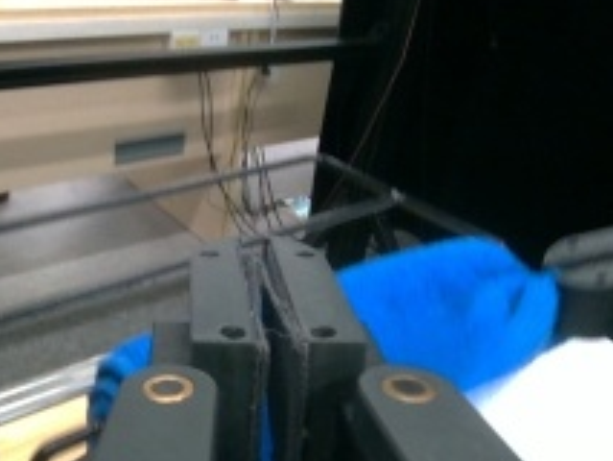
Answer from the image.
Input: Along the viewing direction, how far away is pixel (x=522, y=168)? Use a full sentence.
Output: Pixel (x=522, y=168) sits 158.6 centimetres from the camera.
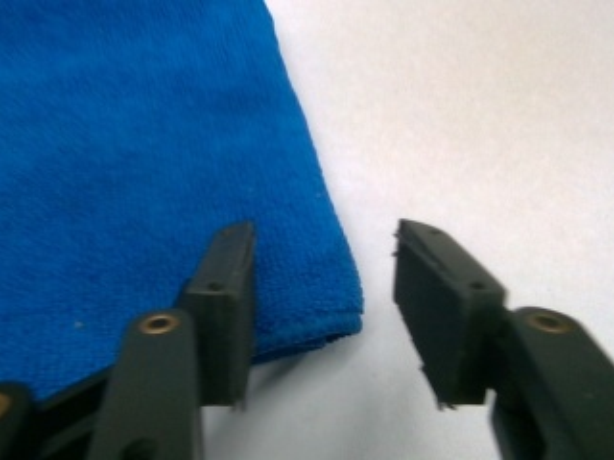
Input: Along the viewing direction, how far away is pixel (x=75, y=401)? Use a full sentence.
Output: Pixel (x=75, y=401) sits 5.9 centimetres from the camera.
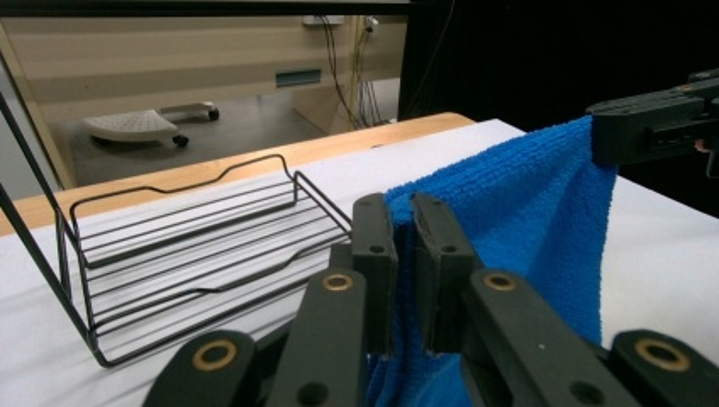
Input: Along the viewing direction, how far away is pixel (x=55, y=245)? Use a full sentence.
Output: Pixel (x=55, y=245) sits 32.8 centimetres from the camera.
